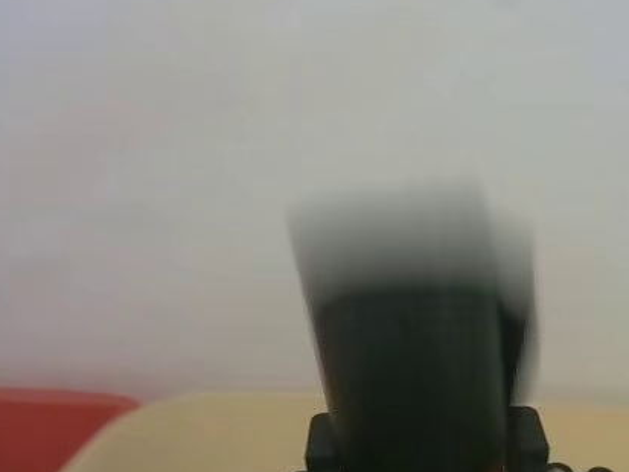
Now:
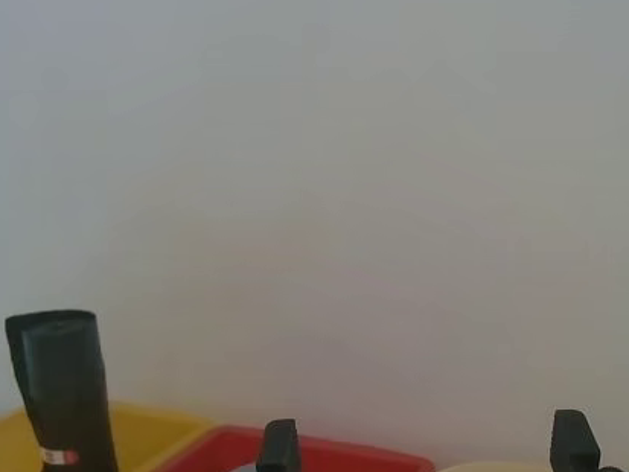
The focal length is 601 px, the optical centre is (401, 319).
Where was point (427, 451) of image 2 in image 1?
[147, 388]
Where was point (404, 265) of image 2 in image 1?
[84, 156]
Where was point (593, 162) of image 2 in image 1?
[298, 16]
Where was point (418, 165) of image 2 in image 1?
[79, 17]
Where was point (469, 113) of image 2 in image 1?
out of view
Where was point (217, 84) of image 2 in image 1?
out of view
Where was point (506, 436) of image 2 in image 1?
[236, 361]
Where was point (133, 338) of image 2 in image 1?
out of view
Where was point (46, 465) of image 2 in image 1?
out of view
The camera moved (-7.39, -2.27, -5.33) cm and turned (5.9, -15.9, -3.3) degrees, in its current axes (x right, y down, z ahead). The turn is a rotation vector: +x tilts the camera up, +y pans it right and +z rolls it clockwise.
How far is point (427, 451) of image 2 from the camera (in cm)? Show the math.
Match in image 1: (147, 388)
Lens distortion: small
With the camera's turn undone = (147, 388) rotated by (-5.9, 15.9, 3.3) degrees = (320, 435)
Parallax in x = 320 - 427 = -107 px
Pixels from centre = 320 - 401 = -81 px
Depth = (focal length * move right - pixels from centre * move ahead) / parallax = (601 * (-7.39) - (-81) * (-5.33)) / (-107) = (-4441.39 - 431.73) / (-107) = -4873.12 / (-107) = 45.5 cm
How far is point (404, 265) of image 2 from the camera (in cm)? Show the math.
Match in image 1: (84, 156)
Lens distortion: small
With the camera's turn undone = (84, 156) rotated by (-5.9, 15.9, 3.3) degrees = (285, 222)
Parallax in x = 285 - 404 = -119 px
Pixels from centre = 285 - 401 = -116 px
Depth = (focal length * move right - pixels from centre * move ahead) / parallax = (601 * (-7.39) - (-116) * (-5.33)) / (-119) = (-4441.39 - 618.28) / (-119) = -5059.67 / (-119) = 42.5 cm
